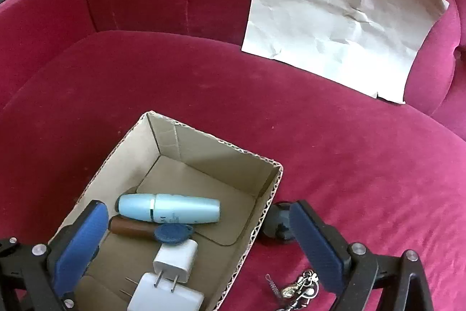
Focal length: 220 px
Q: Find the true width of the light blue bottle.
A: 25mm
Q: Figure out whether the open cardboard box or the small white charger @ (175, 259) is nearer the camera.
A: the small white charger
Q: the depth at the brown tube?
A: 174mm
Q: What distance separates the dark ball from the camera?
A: 157mm
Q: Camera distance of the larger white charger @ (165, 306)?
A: 127mm
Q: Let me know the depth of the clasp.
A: 143mm
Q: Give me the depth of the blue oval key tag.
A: 160mm
